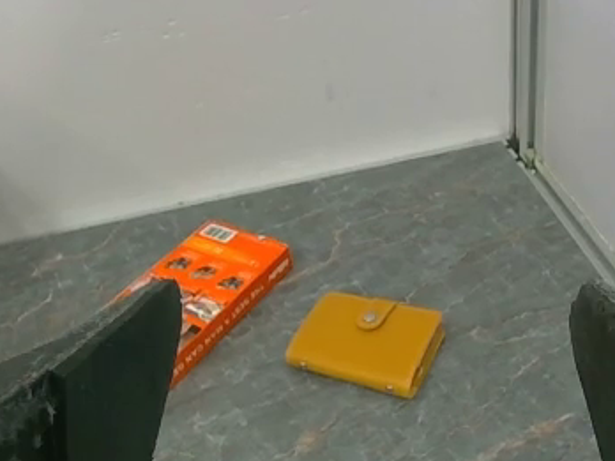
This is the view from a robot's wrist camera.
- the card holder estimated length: 10.7 cm.
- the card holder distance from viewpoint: 53.0 cm.
